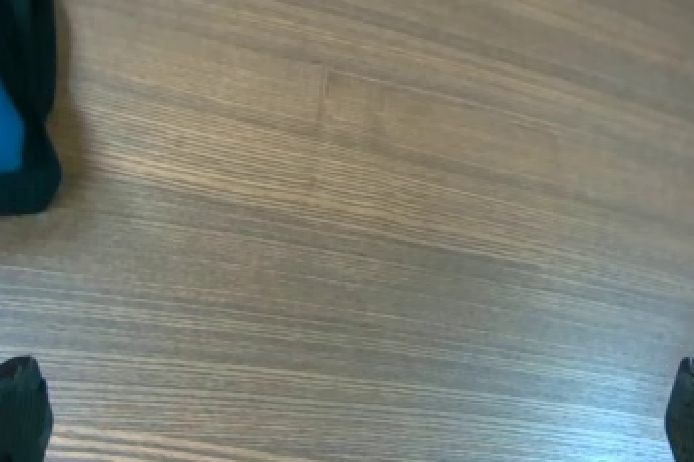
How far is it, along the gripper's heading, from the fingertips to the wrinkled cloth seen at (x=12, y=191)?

6.5 inches

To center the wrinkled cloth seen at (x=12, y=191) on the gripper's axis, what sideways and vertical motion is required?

left by 5.8 inches, down by 2.3 inches

